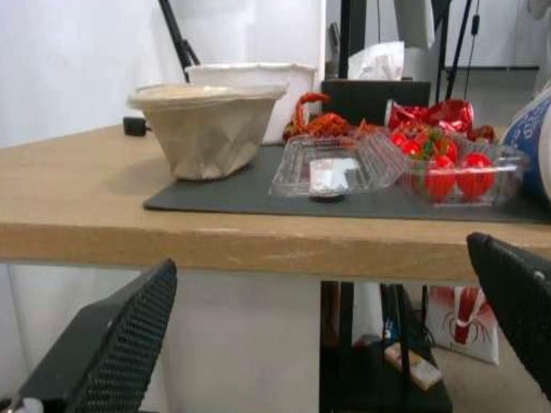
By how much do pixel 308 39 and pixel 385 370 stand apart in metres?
0.850

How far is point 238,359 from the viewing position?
1.011 meters

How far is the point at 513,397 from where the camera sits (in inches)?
45.98

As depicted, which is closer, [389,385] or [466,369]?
[389,385]

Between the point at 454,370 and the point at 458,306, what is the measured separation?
18.1cm

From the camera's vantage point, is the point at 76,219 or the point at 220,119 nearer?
the point at 76,219

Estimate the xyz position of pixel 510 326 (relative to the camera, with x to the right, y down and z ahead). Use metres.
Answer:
(0.069, 0.027, 0.100)

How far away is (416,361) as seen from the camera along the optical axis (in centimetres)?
117.3

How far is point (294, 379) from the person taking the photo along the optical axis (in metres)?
1.008

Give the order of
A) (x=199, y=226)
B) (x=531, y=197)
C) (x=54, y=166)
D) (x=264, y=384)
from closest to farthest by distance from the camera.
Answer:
1. (x=199, y=226)
2. (x=531, y=197)
3. (x=54, y=166)
4. (x=264, y=384)

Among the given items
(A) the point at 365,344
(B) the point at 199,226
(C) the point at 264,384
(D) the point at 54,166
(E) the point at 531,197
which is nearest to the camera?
(B) the point at 199,226

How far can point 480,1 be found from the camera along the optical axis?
227.9 centimetres

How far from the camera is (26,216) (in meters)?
0.279

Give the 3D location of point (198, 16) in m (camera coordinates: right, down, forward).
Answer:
(-0.176, -0.326, 0.834)

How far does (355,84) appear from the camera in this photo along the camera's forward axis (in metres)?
0.713

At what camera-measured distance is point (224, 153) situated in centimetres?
34.0

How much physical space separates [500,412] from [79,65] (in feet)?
4.802

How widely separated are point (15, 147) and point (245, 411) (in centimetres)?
79.1

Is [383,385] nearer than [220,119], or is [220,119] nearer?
[220,119]

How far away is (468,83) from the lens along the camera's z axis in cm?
249.1

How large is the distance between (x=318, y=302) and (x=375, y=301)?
0.325 meters

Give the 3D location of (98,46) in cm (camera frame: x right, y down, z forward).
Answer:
(-42.6, -28.9, 87.9)

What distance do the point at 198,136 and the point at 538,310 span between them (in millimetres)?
277
